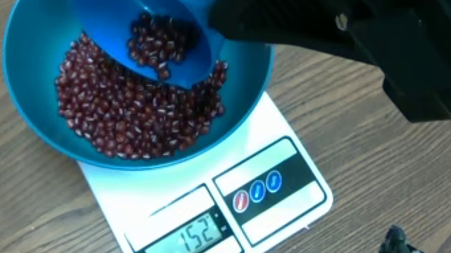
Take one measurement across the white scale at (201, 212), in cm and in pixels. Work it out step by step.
Actual size ≈ 15.2 cm
Opposite edges: (117, 240), (303, 147)
Apparent size = √((303 - 117)² + (240 - 147)²) = 208 px
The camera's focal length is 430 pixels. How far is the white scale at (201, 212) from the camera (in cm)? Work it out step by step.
Distance = focal length × actual size / apparent size = 430 × 15.2 / 208 = 31.4 cm
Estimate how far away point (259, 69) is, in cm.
27.3
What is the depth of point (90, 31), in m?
0.246
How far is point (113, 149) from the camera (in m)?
0.293
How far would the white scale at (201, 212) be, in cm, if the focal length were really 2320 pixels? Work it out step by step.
Distance = focal length × actual size / apparent size = 2320 × 15.2 / 208 = 169.5 cm
